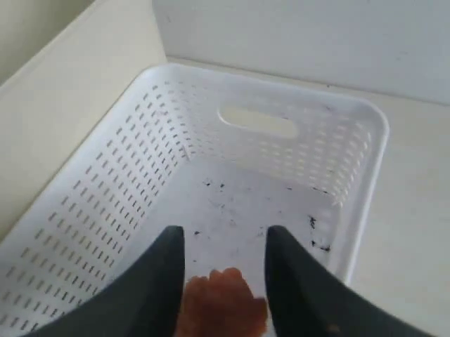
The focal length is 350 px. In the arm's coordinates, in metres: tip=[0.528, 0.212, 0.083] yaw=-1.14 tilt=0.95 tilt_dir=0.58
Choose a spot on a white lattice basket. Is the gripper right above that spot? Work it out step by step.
White lattice basket: at (134, 147)
Spot straight below the gripper: (259, 306)
Error right in the image ≈ -0.069 m
Error up in the image ≈ 0.086 m
Image right, in the arm's axes = (cos(yaw), sin(yaw)) = (cos(-1.14), sin(-1.14)) = (0.418, -0.909)
Image up, in the arm's axes = (-sin(yaw), cos(yaw)) = (0.909, 0.418)
Move = error right × image right + error up × image up = -0.069 × (0.418, -0.909) + 0.086 × (0.909, 0.418) = (0.049, 0.099) m
Goal = tip + move = (0.528, 0.212) + (0.049, 0.099) = (0.577, 0.311) m
Length of the move = √(0.049² + 0.099²) = 0.110 m
Lined up (within 0.02 m)? 0.110 ≥ 0.02, so no
